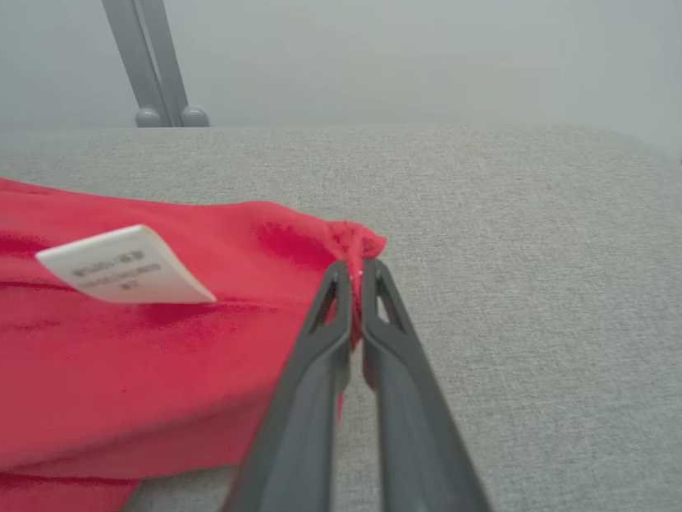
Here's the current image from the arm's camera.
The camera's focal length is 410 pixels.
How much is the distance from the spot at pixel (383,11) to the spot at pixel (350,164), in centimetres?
approx. 35.7 cm
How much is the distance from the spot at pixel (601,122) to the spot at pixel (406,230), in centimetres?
approx. 63.8 cm
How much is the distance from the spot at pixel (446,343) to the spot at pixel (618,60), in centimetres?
approx. 66.5 cm
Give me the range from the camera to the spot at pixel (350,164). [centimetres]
approx. 31.0 cm
